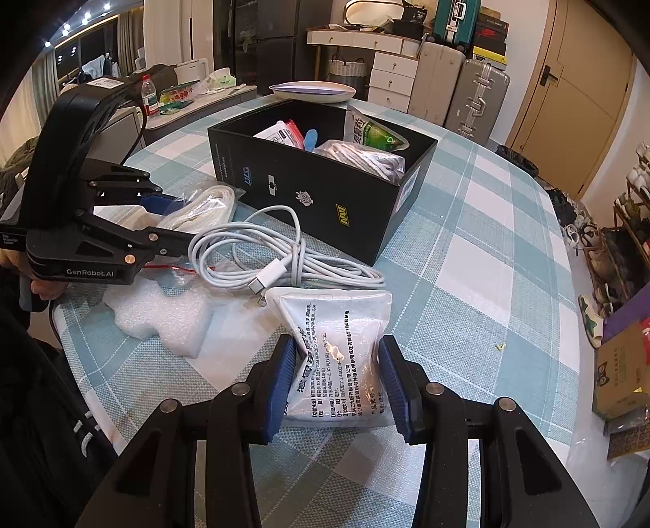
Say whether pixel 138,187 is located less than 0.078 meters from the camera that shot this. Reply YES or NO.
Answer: NO
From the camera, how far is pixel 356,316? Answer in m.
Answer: about 0.132 meters
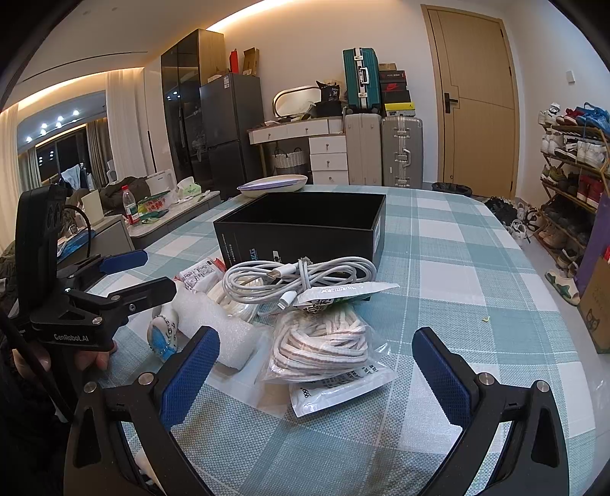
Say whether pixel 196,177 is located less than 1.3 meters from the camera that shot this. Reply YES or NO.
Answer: NO
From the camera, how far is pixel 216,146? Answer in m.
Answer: about 2.172 meters
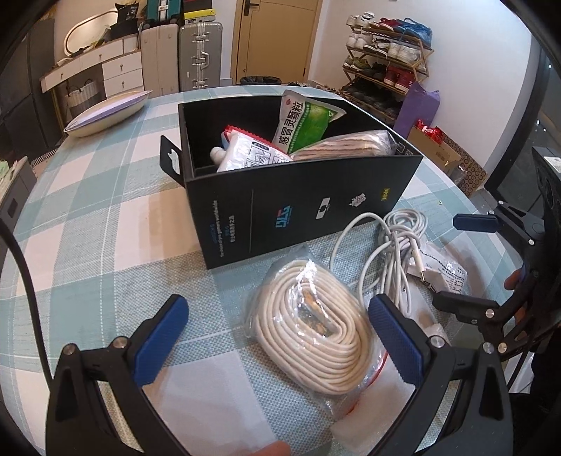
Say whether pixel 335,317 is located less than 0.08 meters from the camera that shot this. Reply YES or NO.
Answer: NO
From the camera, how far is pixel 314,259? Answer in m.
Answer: about 0.155 meters
